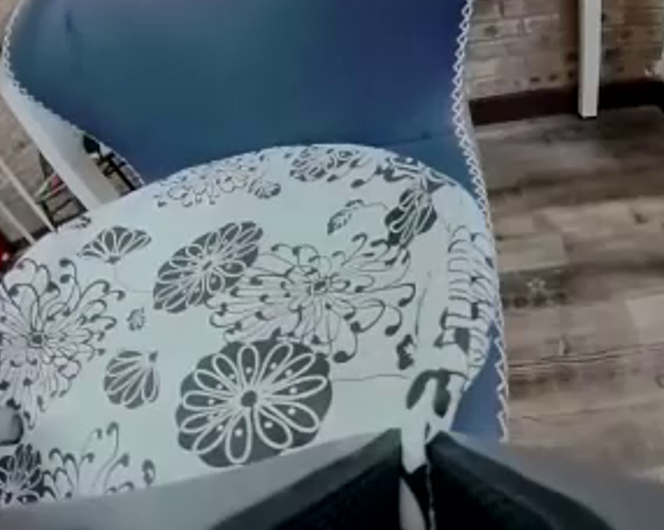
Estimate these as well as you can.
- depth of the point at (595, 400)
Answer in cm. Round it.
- Roughly 43cm.
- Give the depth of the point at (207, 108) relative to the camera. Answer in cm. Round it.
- Roughly 30cm.
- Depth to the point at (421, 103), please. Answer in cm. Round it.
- Roughly 26cm.
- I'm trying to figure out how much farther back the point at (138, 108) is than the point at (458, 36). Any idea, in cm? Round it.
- Roughly 10cm.
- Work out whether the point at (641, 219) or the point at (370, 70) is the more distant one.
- The point at (641, 219).
